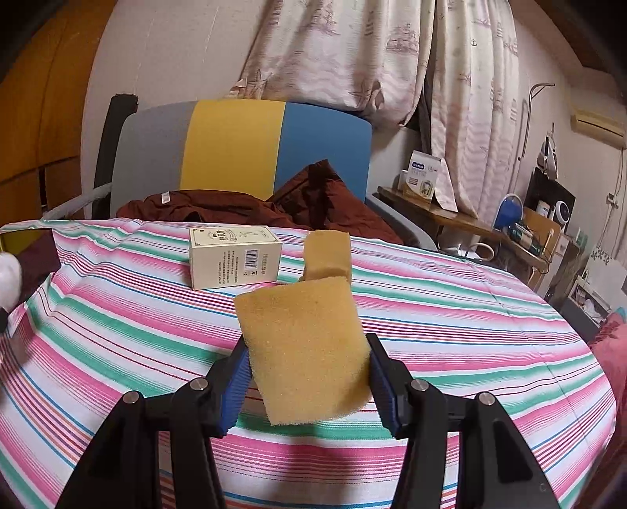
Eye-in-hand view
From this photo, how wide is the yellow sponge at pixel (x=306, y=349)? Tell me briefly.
roughly 51 mm
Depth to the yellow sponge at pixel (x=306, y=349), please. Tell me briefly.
Roughly 97 mm.
